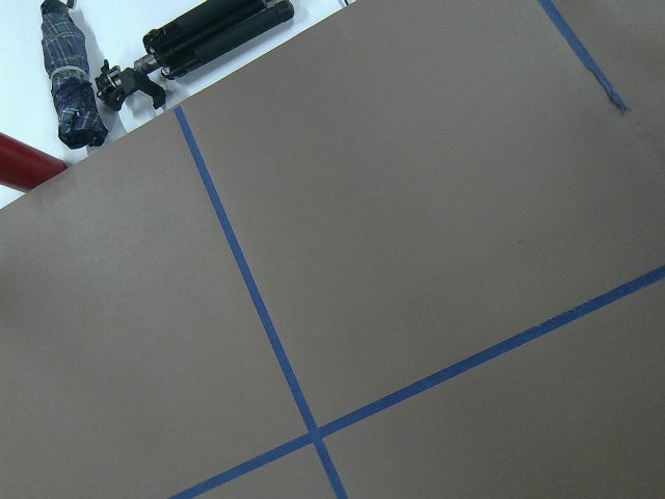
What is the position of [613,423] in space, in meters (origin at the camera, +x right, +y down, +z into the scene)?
(0.244, 0.149, 0.419)

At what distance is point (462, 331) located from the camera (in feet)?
1.501

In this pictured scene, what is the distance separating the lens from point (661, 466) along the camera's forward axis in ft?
1.333

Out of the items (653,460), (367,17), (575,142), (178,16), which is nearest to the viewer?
(653,460)

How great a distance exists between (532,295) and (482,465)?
161 mm

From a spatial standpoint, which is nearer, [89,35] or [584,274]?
[584,274]

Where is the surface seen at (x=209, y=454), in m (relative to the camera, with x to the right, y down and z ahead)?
(-0.126, 0.206, 0.492)

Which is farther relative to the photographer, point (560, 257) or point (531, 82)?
point (531, 82)

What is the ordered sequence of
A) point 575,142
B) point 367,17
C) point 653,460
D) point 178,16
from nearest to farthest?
point 653,460 → point 575,142 → point 367,17 → point 178,16

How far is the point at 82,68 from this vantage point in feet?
2.230

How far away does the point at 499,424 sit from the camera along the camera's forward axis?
43.9 centimetres

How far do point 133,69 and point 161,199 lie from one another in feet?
0.679

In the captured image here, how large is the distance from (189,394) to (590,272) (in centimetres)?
41.2

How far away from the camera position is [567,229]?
451 millimetres

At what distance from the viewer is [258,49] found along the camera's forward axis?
641 mm

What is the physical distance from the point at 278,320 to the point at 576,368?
0.928 feet

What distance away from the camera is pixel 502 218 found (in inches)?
18.31

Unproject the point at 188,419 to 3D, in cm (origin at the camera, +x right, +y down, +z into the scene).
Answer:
(-15.0, 17.4, 50.3)

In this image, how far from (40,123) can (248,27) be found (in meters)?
0.341

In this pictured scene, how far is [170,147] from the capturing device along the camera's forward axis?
556mm

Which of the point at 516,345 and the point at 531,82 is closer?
the point at 516,345

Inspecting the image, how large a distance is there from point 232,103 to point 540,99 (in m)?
0.327

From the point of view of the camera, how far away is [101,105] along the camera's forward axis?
2.276ft
